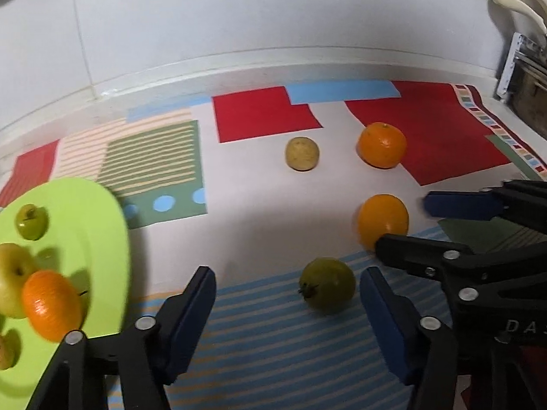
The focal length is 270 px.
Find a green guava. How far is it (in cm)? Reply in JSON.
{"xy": [326, 284], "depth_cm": 12.3}
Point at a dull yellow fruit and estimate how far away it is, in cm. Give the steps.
Position in the image: (302, 153)
Opposite edges: (284, 154), (319, 154)
Span in the image = 319 − 284 = 35 px
True span ≈ 2.8 cm
Depth = focal length × true span / span in the image = 270 × 2.8 / 35 = 21.6 cm
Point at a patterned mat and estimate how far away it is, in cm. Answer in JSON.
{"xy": [273, 211], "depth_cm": 18.6}
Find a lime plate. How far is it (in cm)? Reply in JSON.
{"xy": [91, 220], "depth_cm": 15.4}
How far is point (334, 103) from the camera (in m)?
0.30
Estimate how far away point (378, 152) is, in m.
0.21
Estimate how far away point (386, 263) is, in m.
0.14
